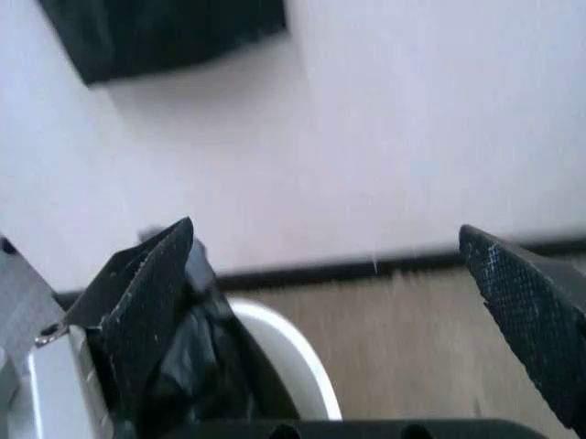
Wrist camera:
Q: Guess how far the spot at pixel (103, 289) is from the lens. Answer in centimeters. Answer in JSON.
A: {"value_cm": 7.7}
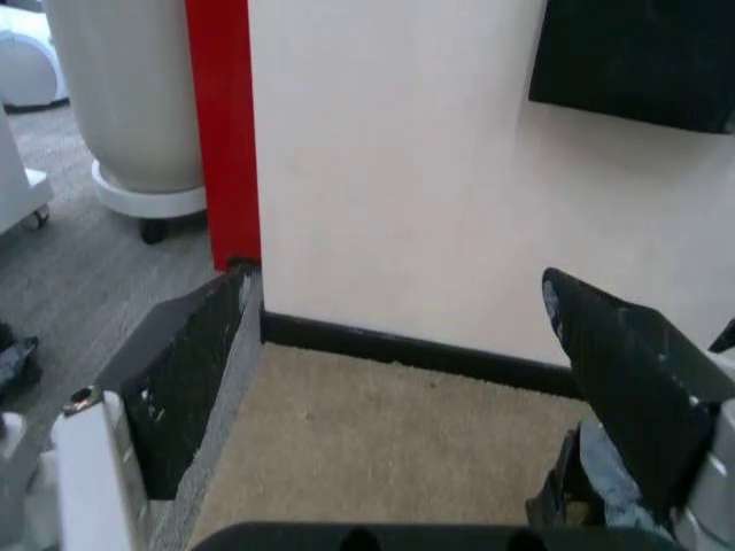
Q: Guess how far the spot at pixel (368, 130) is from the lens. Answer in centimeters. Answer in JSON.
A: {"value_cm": 56.2}
